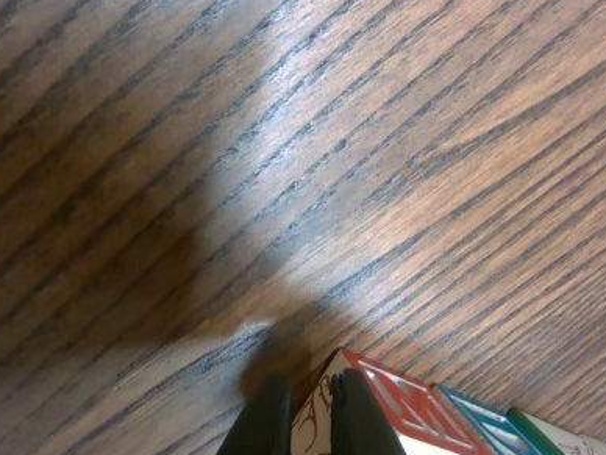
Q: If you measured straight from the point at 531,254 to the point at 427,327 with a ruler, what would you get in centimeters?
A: 3cm
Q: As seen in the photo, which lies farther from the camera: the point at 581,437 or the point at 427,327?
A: the point at 581,437
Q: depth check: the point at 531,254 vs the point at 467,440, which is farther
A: the point at 531,254
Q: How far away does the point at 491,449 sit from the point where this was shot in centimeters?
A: 11cm
